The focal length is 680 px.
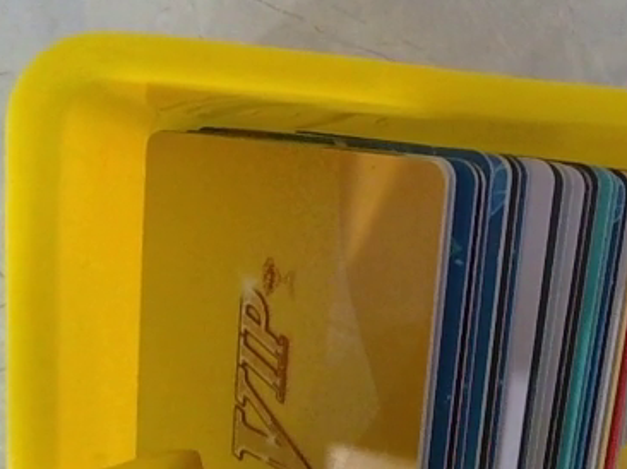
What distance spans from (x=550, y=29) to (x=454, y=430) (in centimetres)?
7.6

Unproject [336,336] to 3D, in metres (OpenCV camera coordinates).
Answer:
(0.003, 0.014, 0.095)

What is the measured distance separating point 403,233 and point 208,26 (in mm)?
53

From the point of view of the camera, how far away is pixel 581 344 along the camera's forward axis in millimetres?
92

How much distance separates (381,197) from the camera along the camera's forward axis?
3.52 inches

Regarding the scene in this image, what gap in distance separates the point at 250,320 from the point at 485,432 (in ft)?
0.124

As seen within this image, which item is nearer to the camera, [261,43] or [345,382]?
[345,382]

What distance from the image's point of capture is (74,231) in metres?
0.086

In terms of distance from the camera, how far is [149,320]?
0.115 meters

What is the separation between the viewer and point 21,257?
82 mm

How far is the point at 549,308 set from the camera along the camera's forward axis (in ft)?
0.293

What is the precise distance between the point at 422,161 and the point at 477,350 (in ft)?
0.087

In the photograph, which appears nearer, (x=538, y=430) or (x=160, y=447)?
(x=538, y=430)

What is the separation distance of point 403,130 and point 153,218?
44 mm

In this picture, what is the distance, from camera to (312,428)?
99 mm

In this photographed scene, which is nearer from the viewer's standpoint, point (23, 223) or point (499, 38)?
point (23, 223)

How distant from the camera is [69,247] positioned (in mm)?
85

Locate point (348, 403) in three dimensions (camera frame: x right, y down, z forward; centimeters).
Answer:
(0.5, 2.4, 9.5)

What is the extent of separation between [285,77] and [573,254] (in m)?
0.045

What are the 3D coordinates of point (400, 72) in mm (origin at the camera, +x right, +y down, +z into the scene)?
(11, -21, 87)

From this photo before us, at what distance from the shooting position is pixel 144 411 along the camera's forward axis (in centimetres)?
11.8
